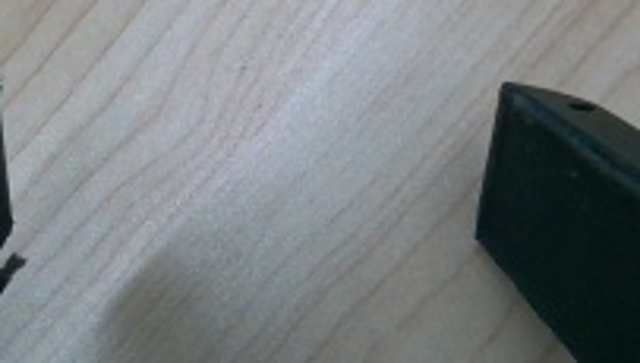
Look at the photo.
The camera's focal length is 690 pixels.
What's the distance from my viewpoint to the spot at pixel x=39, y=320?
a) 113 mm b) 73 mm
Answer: a) 113 mm
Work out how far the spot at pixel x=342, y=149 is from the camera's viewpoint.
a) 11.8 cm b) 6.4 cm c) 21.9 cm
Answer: a) 11.8 cm
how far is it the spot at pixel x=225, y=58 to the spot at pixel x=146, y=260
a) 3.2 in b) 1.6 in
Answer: b) 1.6 in
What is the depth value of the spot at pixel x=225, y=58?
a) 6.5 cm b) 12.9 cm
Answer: b) 12.9 cm
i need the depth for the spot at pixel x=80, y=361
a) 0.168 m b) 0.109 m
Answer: b) 0.109 m
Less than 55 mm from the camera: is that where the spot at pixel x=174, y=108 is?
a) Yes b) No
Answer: b) No
